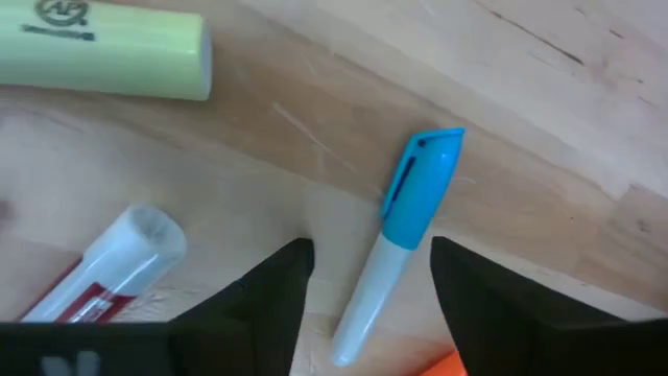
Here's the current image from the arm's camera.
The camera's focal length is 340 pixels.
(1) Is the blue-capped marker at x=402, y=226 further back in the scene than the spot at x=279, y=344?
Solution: yes
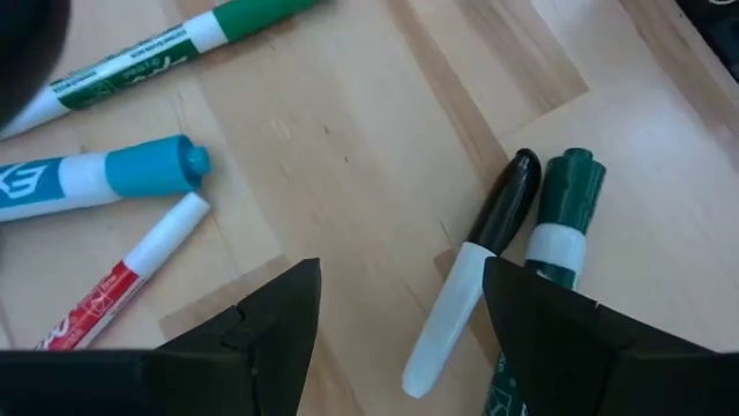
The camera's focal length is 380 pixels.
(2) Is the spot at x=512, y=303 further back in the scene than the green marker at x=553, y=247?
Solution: no
